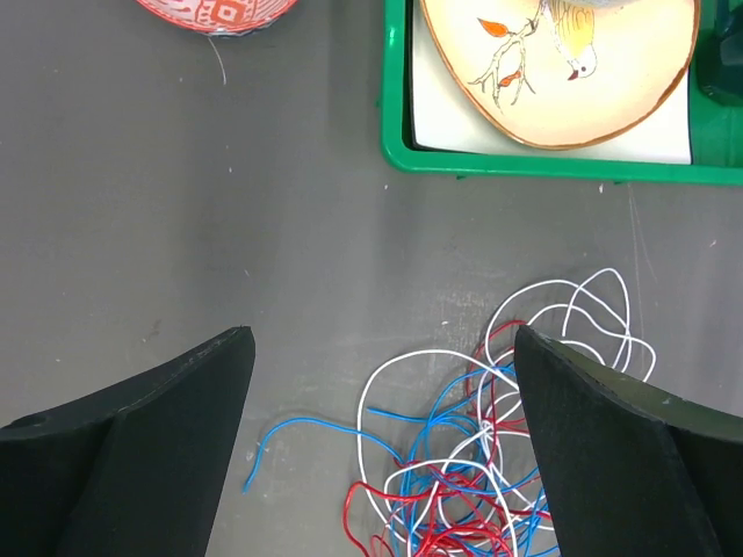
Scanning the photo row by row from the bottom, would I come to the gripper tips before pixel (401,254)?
Yes.
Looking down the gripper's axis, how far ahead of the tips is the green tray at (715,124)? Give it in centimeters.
Close to 24.6 cm.
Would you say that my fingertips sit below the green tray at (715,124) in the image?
Yes.
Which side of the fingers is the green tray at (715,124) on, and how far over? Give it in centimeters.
About 26.7 cm right.
